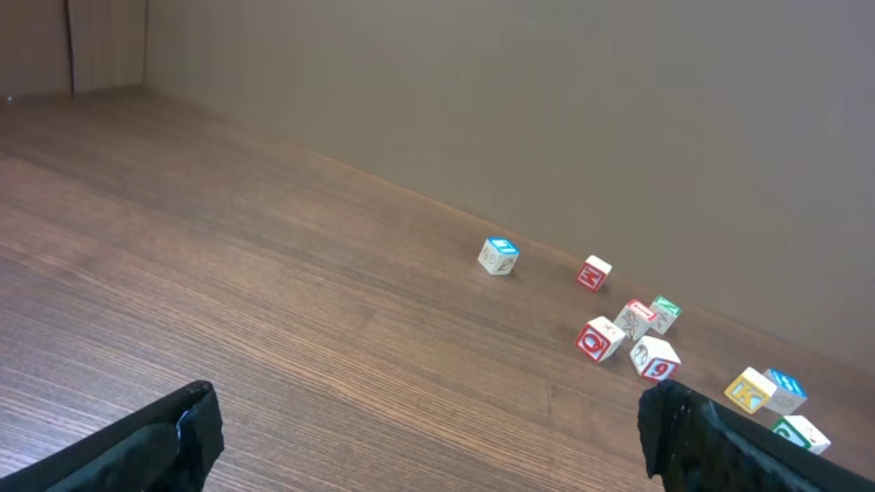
(1) To grasp the white cube seen at (x=499, y=253), what opening width is needed?
Options: 5.5 centimetres | 3.9 centimetres | 2.7 centimetres | 7.9 centimetres
Solution: 3.9 centimetres
(2) Not the pixel distance, the real one: how far is the white cube seen at (x=499, y=253) from the yellow-faced cube seen at (x=752, y=388)?
Options: 298.6 centimetres | 28.5 centimetres | 136.5 centimetres | 62.4 centimetres
Solution: 28.5 centimetres
